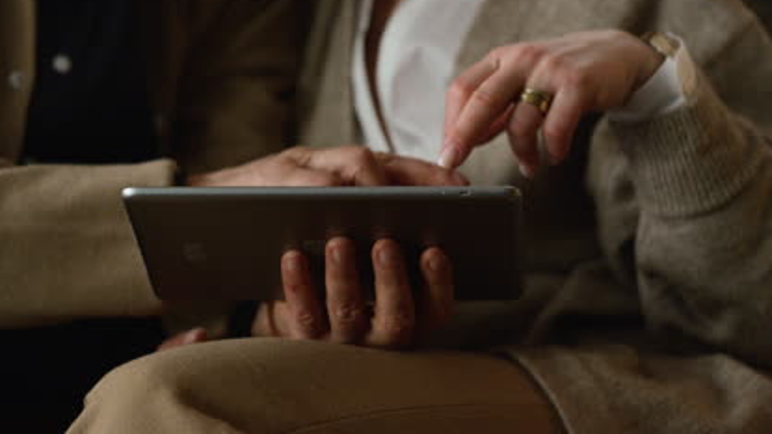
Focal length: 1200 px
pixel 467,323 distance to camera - 958 mm.
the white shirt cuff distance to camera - 795 mm.
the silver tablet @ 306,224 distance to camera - 734 mm.
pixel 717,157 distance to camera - 788 mm.
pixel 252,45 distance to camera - 1097 mm.
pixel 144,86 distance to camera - 1007 mm.
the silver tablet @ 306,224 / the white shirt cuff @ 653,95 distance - 250 mm.
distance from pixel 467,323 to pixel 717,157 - 259 mm.
